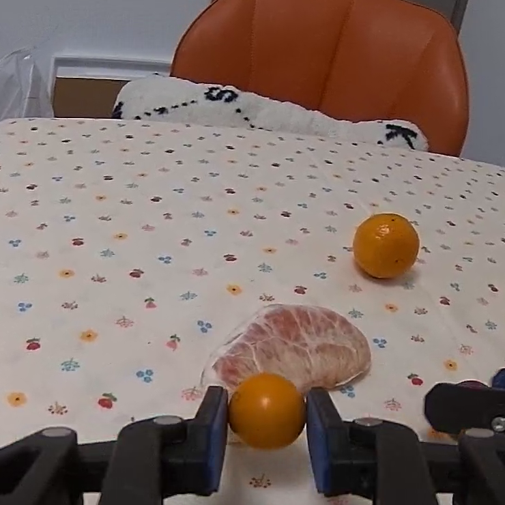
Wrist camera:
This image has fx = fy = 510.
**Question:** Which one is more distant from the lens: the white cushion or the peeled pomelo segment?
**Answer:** white cushion

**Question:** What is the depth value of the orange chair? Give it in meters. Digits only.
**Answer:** 0.782

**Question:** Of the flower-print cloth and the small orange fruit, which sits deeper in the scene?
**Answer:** flower-print cloth

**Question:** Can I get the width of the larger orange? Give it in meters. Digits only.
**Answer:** 0.040

